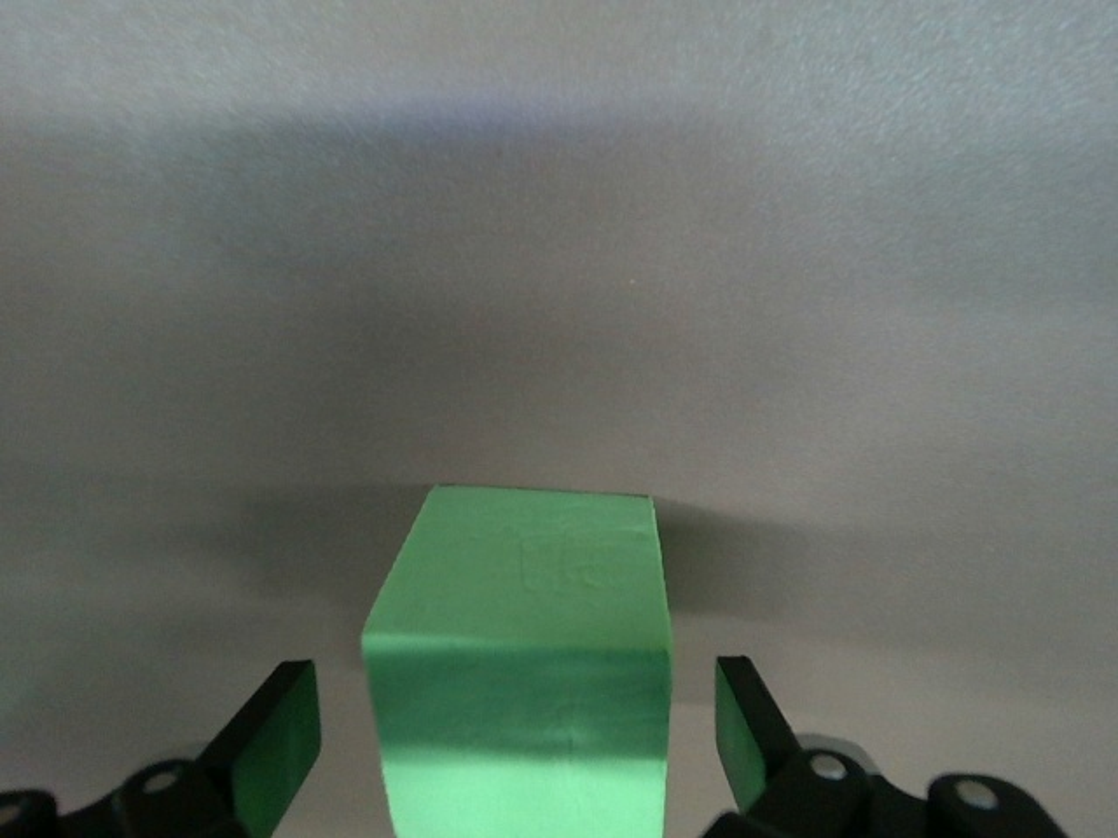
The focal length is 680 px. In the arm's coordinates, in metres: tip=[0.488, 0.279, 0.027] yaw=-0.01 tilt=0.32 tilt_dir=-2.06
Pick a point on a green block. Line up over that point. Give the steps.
Green block: at (517, 636)
Where the gripper would land: (518, 667)
Offset right in the image ≈ 0.008 m
Offset up in the image ≈ 0.036 m
Image right, in the arm's axes = (cos(yaw), sin(yaw)) = (cos(-0.01), sin(-0.01)) = (1.000, -0.010)
Image up, in the arm's axes = (-sin(yaw), cos(yaw)) = (0.010, 1.000)
Move = offset right * image right + offset up * image up = 0.008 * (1.000, -0.010) + 0.036 * (0.010, 1.000) = (0.008, 0.036) m
New position = tip + move = (0.488, 0.279) + (0.008, 0.036) = (0.496, 0.315) m
Distance to move = sqrt(0.008^2 + 0.036^2) = 0.037 m
Lined up before moving (within 0.02 m)? 0.037 >= 0.02, so no
